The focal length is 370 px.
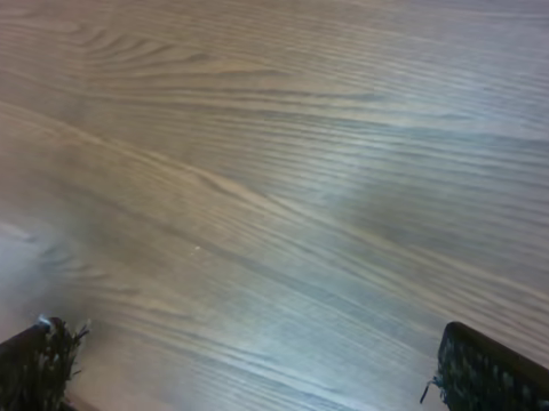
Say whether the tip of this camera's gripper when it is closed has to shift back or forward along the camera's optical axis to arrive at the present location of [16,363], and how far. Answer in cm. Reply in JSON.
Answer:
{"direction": "back", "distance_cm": 2.5}

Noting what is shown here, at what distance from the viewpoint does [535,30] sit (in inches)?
11.63

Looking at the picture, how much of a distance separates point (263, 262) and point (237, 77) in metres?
0.192

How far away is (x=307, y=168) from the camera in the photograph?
0.362 metres

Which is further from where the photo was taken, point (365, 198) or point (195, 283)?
point (195, 283)

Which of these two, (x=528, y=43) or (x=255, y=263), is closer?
(x=528, y=43)

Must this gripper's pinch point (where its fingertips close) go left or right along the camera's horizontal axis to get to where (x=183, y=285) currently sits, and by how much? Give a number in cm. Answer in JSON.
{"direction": "left", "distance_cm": 10.0}

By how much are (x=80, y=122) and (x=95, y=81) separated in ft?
0.177

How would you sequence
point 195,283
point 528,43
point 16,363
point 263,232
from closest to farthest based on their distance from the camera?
point 16,363, point 528,43, point 263,232, point 195,283

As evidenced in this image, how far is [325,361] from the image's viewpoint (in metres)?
0.372

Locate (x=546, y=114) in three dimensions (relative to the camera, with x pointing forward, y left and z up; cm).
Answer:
(29.8, -21.4, 7.2)

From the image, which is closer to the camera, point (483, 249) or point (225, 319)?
point (483, 249)

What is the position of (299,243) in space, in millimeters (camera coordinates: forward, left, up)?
(371, -24, -38)

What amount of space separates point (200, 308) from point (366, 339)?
18.0 centimetres

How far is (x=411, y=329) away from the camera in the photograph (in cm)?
34.4

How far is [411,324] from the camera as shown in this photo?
343mm

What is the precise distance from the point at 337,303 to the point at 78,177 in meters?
0.346

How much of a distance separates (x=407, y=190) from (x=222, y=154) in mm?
186

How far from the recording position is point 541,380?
65mm

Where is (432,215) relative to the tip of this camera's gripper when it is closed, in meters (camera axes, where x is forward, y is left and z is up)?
(0.235, -0.142, 0.026)

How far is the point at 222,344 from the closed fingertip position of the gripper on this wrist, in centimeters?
34.0

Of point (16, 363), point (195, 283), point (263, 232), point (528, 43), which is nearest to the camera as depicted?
point (16, 363)

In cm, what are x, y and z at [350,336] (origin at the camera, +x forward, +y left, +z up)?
(36.2, -7.3, -12.7)

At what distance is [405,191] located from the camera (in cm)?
33.6

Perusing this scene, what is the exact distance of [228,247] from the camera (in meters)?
0.396

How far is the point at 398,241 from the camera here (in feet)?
1.119

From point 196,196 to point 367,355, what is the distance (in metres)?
0.237
